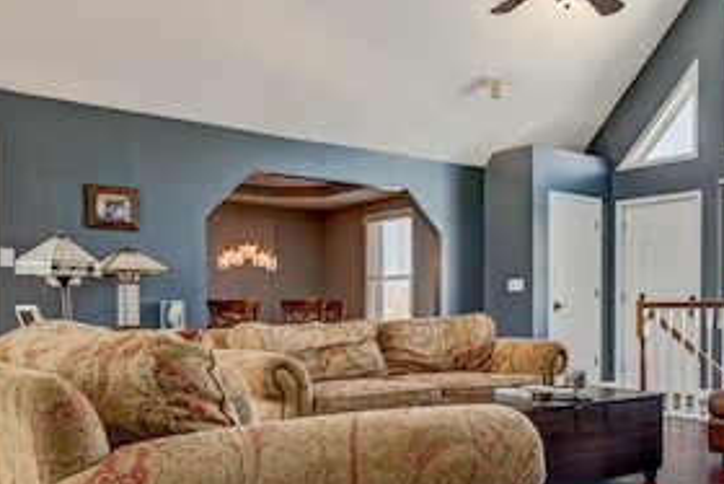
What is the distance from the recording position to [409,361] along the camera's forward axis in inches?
196

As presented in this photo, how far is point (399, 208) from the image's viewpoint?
1057 centimetres

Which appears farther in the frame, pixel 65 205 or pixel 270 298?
pixel 270 298

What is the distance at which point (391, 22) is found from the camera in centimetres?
633

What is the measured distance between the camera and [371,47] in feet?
21.3

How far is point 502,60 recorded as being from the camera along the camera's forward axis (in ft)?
22.9

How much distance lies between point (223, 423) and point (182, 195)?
17.1 ft

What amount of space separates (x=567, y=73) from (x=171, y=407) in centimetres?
659

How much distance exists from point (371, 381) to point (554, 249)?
144 inches

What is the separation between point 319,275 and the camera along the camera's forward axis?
12.0 m

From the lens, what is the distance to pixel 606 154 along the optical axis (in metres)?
8.15

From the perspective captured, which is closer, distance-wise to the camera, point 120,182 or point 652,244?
point 120,182

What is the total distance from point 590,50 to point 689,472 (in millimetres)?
4341

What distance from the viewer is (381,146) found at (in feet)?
24.9

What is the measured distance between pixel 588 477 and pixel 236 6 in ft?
13.2

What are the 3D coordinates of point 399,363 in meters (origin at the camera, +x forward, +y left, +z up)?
(5.00, -0.25, -0.79)

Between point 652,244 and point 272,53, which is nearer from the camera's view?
point 272,53

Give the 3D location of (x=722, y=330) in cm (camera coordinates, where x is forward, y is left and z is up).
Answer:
(604, -295, -71)

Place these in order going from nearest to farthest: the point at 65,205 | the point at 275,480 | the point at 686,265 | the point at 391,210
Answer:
the point at 275,480
the point at 65,205
the point at 686,265
the point at 391,210

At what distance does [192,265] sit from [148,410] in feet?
17.0

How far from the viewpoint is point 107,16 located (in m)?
5.62

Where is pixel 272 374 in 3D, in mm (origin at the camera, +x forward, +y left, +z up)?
(3327, 360, -559)

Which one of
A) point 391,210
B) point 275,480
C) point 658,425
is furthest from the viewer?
point 391,210
